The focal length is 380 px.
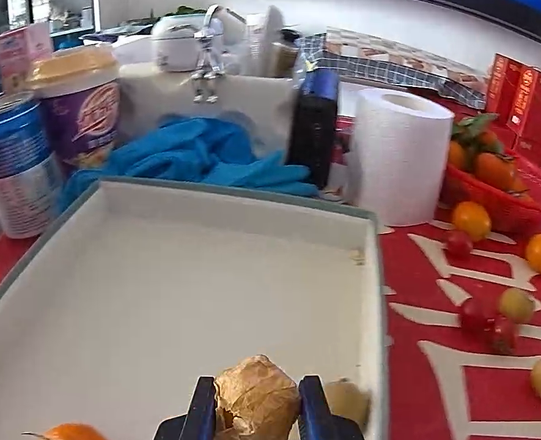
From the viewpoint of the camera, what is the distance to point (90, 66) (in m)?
0.25

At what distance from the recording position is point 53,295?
21.0 cm

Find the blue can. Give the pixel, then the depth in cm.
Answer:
[16, 164], 22.8 cm

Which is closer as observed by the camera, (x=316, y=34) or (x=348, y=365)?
(x=348, y=365)

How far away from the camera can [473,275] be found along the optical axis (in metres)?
0.26

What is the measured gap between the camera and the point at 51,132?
25.6 cm

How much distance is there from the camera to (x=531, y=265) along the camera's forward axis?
0.888ft

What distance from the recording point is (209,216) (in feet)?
0.90

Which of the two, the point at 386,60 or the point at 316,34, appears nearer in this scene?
the point at 386,60

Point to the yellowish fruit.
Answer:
(347,400)

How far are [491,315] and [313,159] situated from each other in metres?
0.19

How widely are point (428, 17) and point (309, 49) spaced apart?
680 millimetres

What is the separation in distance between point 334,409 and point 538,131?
1.54 m

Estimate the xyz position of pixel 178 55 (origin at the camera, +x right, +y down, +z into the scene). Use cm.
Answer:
(-7.4, -14.0, 28.8)

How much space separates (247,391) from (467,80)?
5.678 ft

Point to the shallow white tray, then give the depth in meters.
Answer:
(205,268), 0.240 meters

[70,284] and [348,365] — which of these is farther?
[70,284]

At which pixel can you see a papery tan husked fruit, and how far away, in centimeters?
(257, 406), 9.2 centimeters

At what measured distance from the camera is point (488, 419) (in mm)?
158

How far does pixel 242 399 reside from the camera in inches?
3.67

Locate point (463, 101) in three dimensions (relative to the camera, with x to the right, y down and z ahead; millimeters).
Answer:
(834, -557, 1446)
